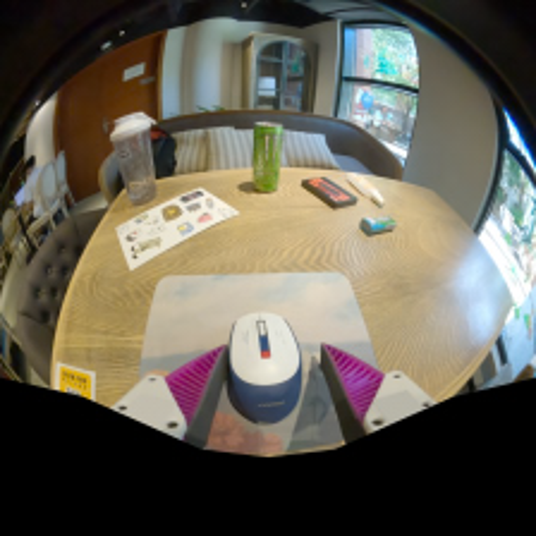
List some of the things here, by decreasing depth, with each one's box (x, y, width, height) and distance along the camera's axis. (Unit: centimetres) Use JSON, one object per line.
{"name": "striped cushion", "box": [285, 132, 55, 38], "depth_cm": 112.1}
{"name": "striped cushion", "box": [172, 127, 62, 48], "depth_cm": 106.2}
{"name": "striped cushion", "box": [206, 129, 81, 41], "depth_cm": 101.3}
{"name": "white pen", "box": [347, 172, 38, 34], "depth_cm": 47.7}
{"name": "black and red box", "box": [302, 177, 55, 31], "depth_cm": 43.2}
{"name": "small blue green object", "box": [361, 218, 36, 16], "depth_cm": 34.2}
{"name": "green can", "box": [254, 122, 28, 69], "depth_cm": 34.0}
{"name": "white sticker sheet", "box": [117, 187, 122, 83], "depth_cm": 32.6}
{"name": "clear plastic tumbler", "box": [110, 112, 46, 94], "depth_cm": 27.4}
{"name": "mouse pad", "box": [139, 273, 239, 182], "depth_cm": 22.5}
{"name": "white and blue computer mouse", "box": [227, 313, 75, 111], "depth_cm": 15.2}

